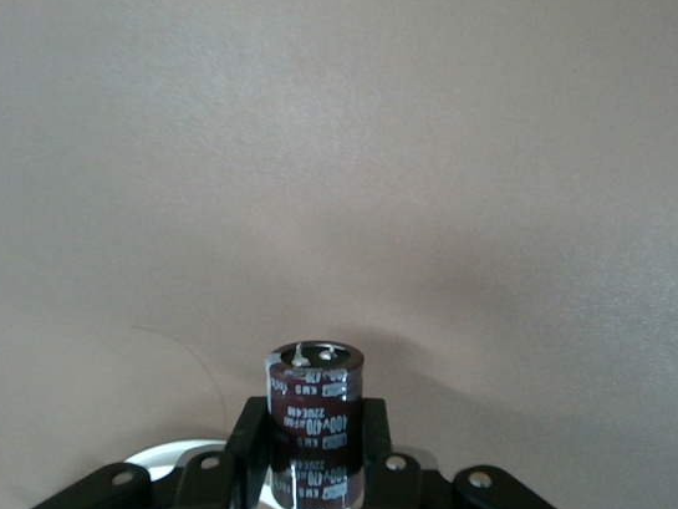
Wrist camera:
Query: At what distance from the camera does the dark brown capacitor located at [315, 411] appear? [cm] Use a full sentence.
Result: The camera sees the dark brown capacitor located at [315, 411] at a depth of 14 cm.
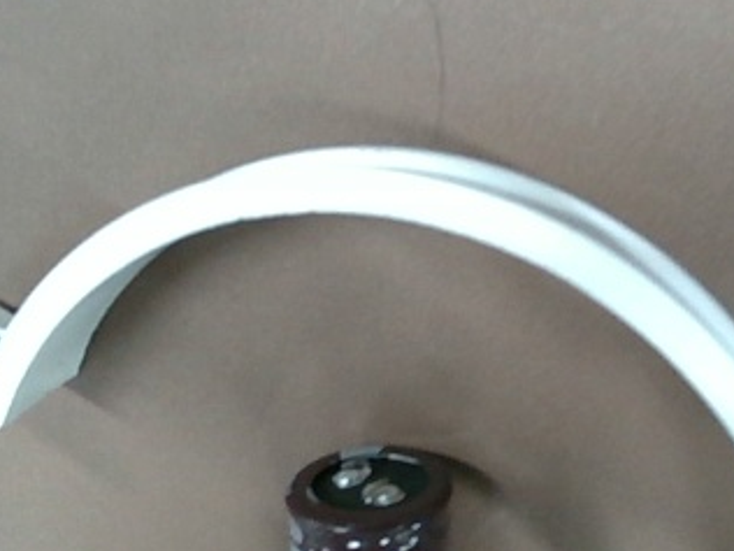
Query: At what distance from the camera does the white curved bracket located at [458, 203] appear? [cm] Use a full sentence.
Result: The camera sees the white curved bracket located at [458, 203] at a depth of 13 cm.
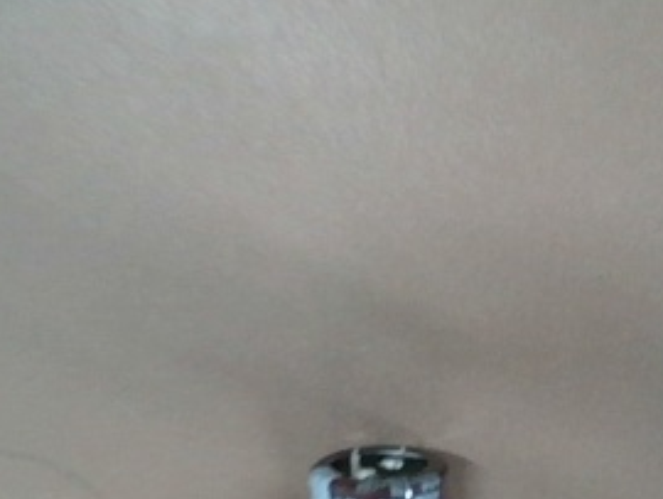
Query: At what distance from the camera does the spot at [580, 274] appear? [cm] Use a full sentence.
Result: The camera sees the spot at [580, 274] at a depth of 21 cm.
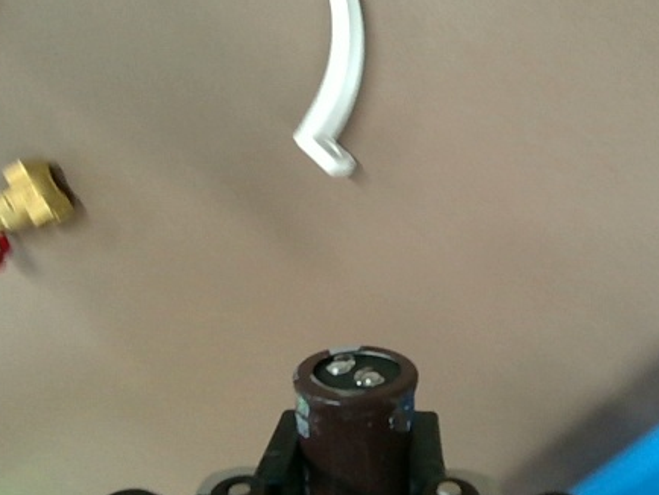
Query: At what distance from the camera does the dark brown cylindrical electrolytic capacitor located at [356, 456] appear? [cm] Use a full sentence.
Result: The camera sees the dark brown cylindrical electrolytic capacitor located at [356, 456] at a depth of 13 cm.
